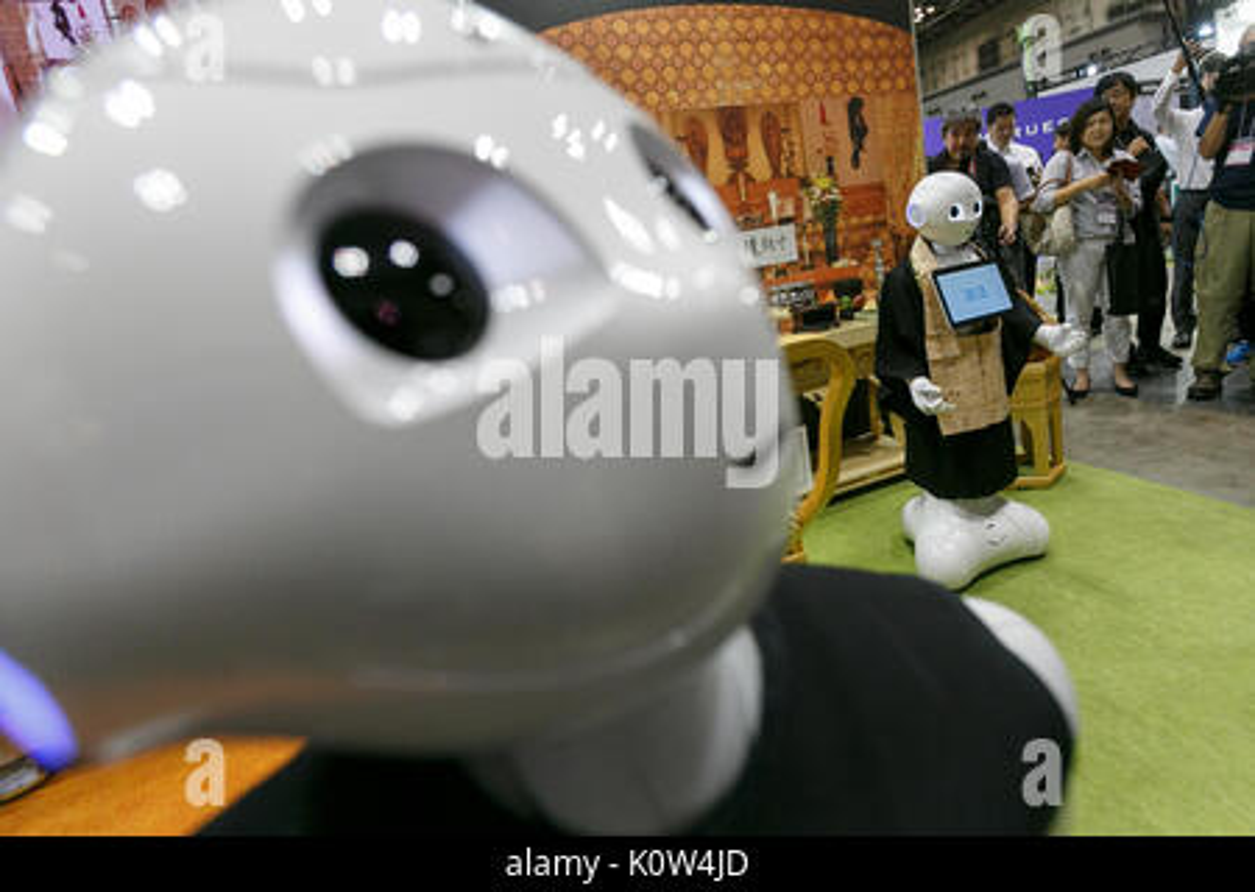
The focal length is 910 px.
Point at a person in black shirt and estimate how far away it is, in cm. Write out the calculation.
Position in the image: (1144, 227)
Opposite edges: (1125, 73), (1161, 369)
Apparent span = √((1161 − 1125)² + (369 − 73)²) = 298 px
Real span ≈ 151.8 cm
Distance from the camera = focal length × real span ÷ apparent span = 910 × 151.8 ÷ 298 = 463.6 cm
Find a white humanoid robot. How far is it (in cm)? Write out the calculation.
Position in the image: (980, 447)
Opposite edges: (935, 174), (974, 575)
Apparent span = √((974 − 935)² + (575 − 174)²) = 403 px
Real span ≈ 124.1 cm
Distance from the camera = focal length × real span ÷ apparent span = 910 × 124.1 ÷ 403 = 280.2 cm
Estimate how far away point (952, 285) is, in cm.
254.6
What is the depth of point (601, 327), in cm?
83.8
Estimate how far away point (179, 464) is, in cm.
80.6
